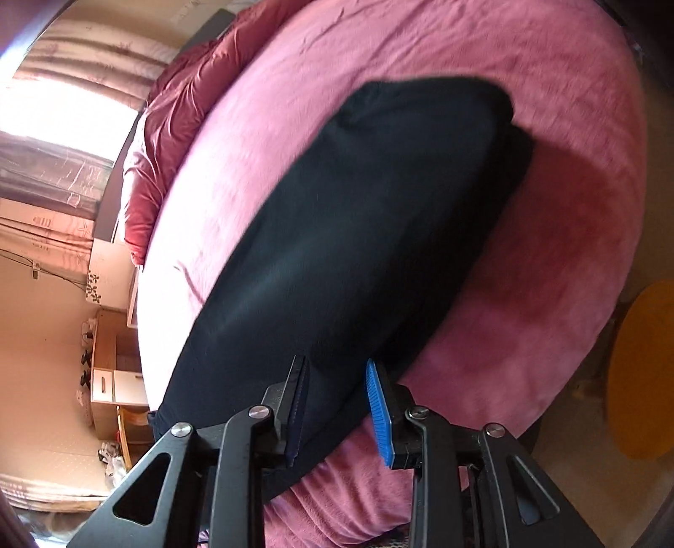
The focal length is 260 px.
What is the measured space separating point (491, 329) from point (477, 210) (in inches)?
2.18

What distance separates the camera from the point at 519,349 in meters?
0.092

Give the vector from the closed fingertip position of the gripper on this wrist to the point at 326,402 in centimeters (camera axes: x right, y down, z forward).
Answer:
(-0.6, 2.5, 0.9)

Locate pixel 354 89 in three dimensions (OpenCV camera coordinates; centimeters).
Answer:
(1.9, -20.5, 20.0)

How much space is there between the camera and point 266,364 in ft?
0.526

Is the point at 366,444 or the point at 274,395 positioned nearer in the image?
the point at 274,395

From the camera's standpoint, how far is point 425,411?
75 mm

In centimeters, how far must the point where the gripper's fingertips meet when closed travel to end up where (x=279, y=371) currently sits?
4.4

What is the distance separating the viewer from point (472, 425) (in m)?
0.099

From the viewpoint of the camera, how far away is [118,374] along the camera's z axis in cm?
127.0

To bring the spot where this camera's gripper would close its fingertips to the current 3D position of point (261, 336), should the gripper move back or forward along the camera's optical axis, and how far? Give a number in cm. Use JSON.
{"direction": "forward", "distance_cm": 3.4}

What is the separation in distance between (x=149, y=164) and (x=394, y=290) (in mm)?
1199

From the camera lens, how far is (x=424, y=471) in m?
0.051

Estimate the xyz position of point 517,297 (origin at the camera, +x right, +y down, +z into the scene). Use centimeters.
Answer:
(8.3, 0.1, 9.6)

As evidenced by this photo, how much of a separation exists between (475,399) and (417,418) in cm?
5.0

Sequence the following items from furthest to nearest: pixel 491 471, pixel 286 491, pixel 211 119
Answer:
pixel 211 119, pixel 286 491, pixel 491 471

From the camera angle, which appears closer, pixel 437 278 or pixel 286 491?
pixel 437 278

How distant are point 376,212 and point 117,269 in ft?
7.049

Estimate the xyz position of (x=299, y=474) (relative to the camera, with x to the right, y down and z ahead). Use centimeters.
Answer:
(-2.6, 13.0, 15.5)

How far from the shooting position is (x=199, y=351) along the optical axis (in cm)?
22.2

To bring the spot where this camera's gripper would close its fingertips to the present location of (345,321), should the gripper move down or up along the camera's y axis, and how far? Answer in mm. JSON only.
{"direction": "up", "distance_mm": 24}

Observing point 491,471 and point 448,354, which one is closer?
point 491,471

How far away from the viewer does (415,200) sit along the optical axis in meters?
0.106

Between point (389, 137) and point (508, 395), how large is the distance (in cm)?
14.2

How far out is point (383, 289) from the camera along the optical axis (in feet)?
0.376

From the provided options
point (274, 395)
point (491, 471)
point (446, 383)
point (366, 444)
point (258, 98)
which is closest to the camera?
point (491, 471)

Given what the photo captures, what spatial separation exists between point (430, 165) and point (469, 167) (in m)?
0.019
